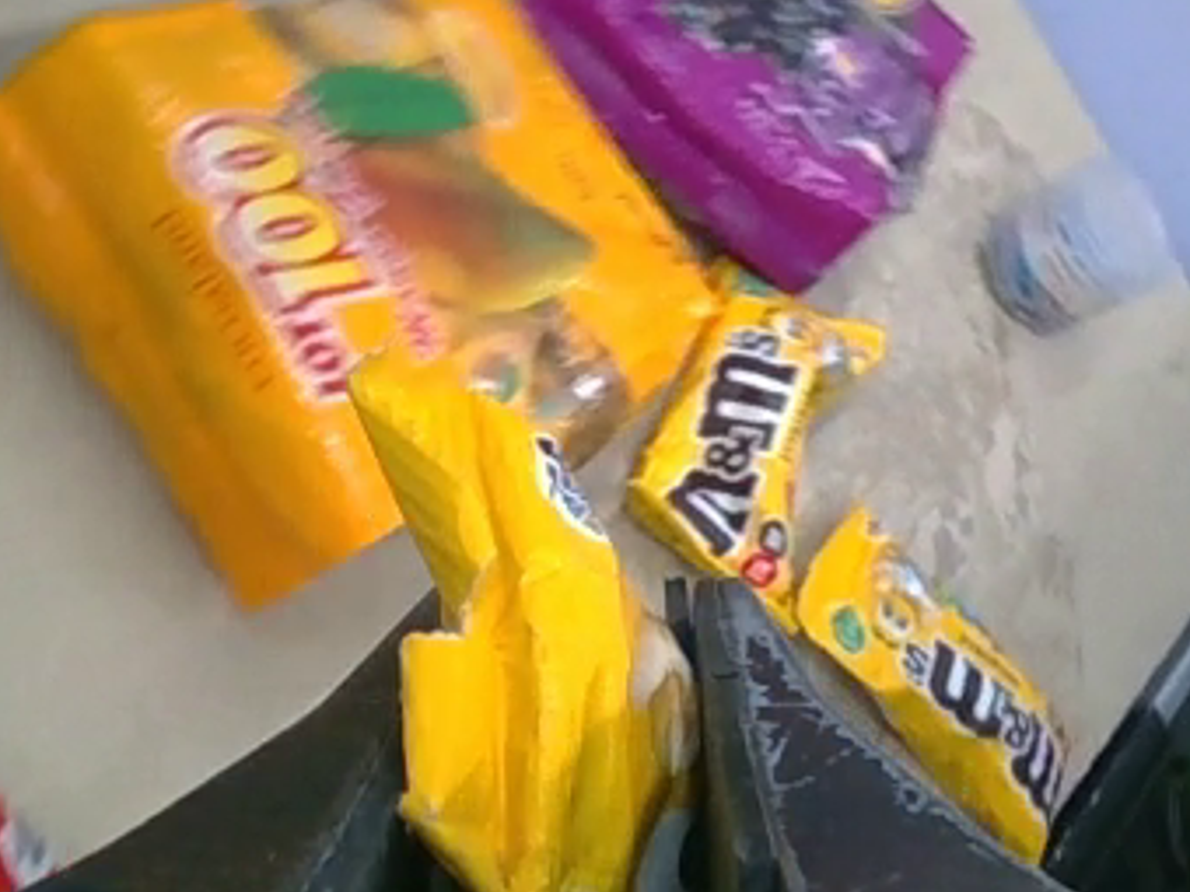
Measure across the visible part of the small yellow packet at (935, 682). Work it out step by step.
Real size ~ 11.5 cm
Endpoints: (816, 560), (1056, 805)
Size in pixels = sqrt((1056 - 816)**2 + (805 - 560)**2) = 343 px
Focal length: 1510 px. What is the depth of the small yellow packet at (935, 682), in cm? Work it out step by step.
Depth = focal length * real size / size in pixels = 1510 * 11.5 / 343 = 50.6 cm
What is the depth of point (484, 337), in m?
0.362
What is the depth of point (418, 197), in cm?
35.8
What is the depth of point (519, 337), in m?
0.375
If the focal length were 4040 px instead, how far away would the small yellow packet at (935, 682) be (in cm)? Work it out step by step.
Depth = focal length * real size / size in pixels = 4040 * 11.5 / 343 = 135.5 cm
